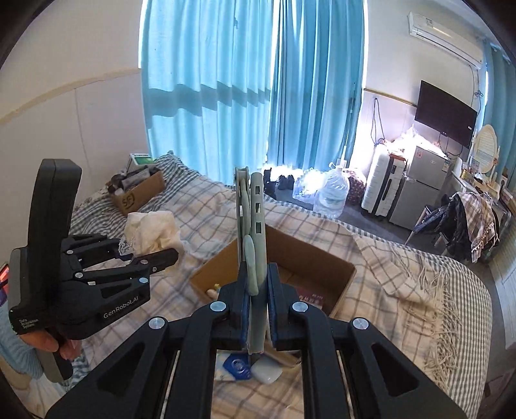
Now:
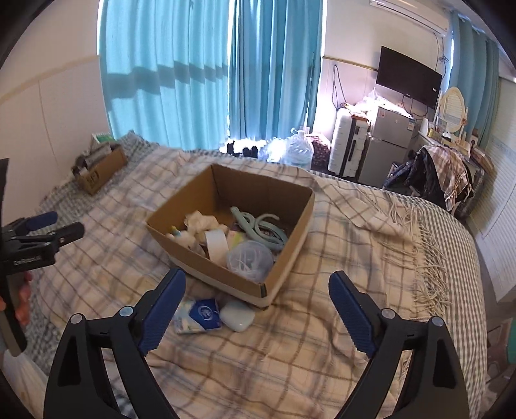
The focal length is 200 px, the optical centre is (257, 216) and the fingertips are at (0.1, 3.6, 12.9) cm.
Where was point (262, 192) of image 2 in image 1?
[306, 258]
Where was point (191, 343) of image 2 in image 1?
[222, 390]
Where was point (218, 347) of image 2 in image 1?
[246, 396]
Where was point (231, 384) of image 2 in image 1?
out of view
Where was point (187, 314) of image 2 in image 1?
[221, 365]
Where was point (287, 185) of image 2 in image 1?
[332, 258]
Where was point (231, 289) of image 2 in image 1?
[264, 349]
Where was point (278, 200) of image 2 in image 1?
[321, 270]
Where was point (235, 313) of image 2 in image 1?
[265, 368]
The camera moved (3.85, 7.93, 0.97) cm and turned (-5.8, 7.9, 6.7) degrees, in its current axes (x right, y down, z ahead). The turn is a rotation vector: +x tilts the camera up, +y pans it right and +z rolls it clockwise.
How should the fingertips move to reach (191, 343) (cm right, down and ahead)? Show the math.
In image 1: (222, 390)
Lens distortion: too large to triangulate
Depth by eye ≈ 23.7 cm
Right of the camera ≈ -9.7 cm
Down from the camera ≈ 18.7 cm
Offset = (right, down, depth) - fingertips = (-9.7, 18.7, 23.7) - (0.1, 3.6, 12.9) = (-9.8, 15.1, 10.8) cm
Is that point where the fingertips would close? no
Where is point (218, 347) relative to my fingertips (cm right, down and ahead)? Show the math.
In image 1: (246, 396)
Lens distortion: too large to triangulate
Depth by eye ≈ 23.8 cm
Right of the camera ≈ -5.6 cm
Down from the camera ≈ 18.9 cm
Offset = (right, down, depth) - fingertips = (-5.6, 18.9, 23.8) - (0.1, 3.6, 12.9) = (-5.7, 15.3, 10.9) cm
Is that point where the fingertips would close? no
